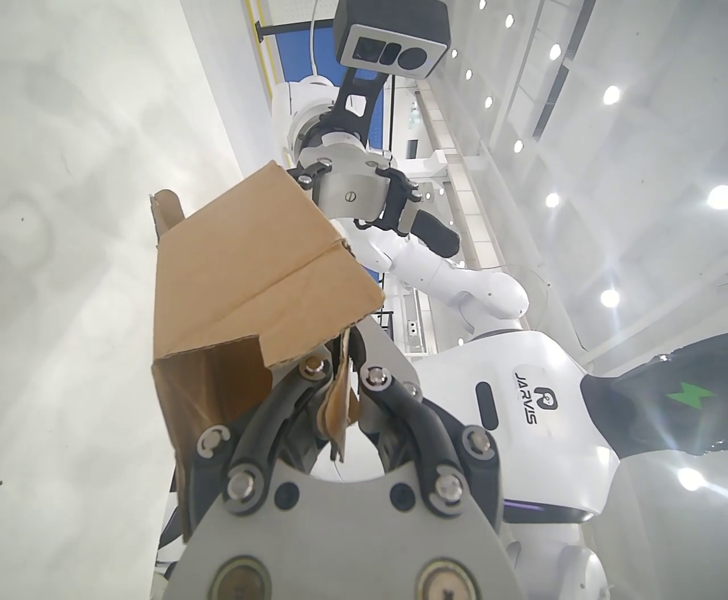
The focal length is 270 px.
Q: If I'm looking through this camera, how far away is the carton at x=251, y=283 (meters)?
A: about 0.097 m
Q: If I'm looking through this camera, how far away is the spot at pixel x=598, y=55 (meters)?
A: about 3.034 m
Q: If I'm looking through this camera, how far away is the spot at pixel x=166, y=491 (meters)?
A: about 0.336 m
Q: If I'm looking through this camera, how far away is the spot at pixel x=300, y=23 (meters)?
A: about 2.059 m
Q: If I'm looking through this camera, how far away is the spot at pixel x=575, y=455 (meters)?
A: about 0.347 m
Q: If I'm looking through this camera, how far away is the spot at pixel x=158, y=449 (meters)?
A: about 0.328 m
